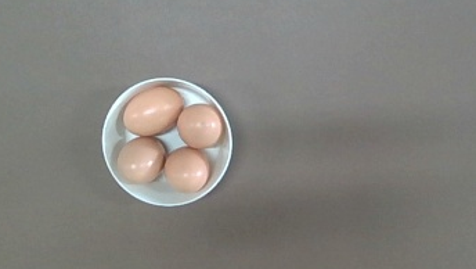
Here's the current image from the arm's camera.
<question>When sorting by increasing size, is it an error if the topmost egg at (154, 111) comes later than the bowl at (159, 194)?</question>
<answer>Yes.</answer>
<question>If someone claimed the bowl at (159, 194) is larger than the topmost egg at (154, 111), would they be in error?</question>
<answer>No.</answer>
